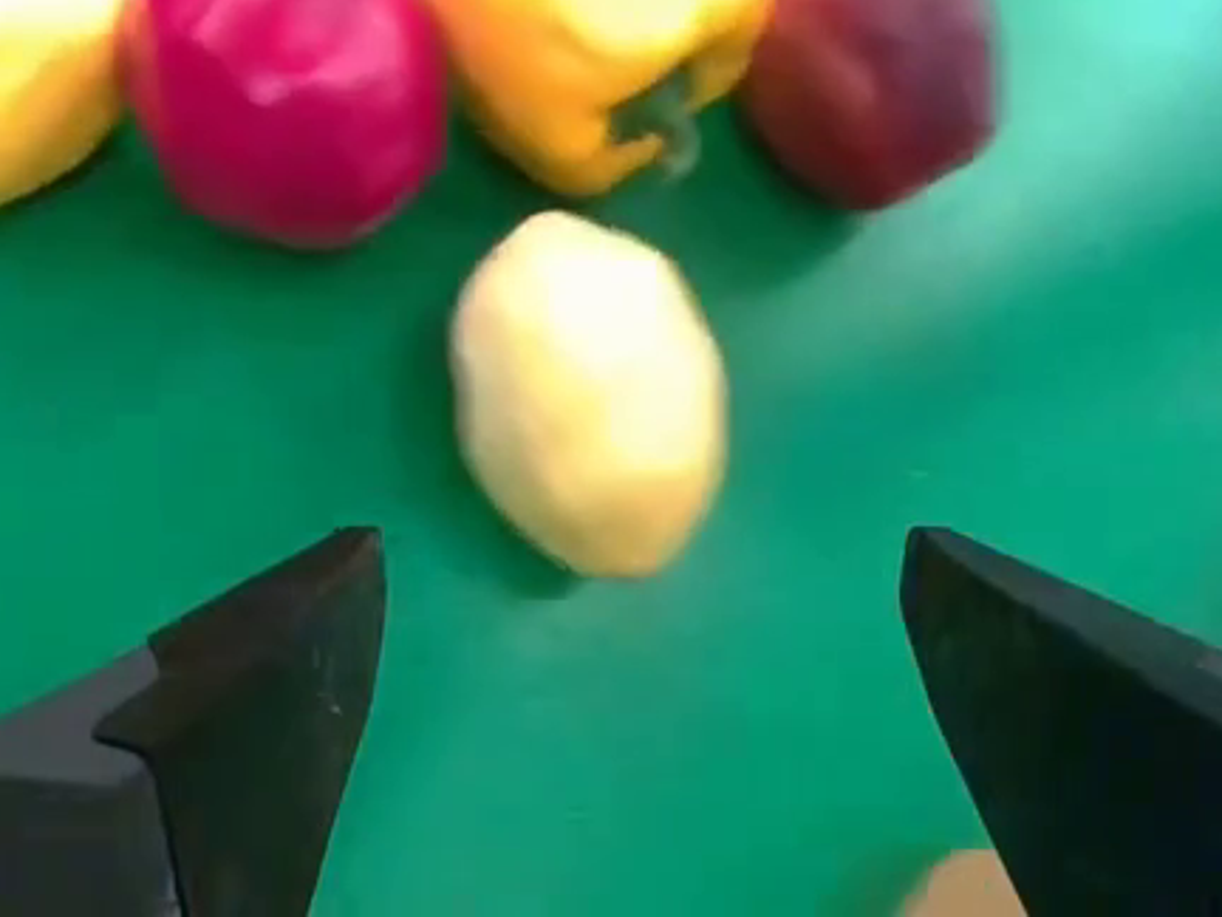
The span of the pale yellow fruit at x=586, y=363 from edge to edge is 2.3in.
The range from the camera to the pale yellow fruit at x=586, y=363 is 7.4in.
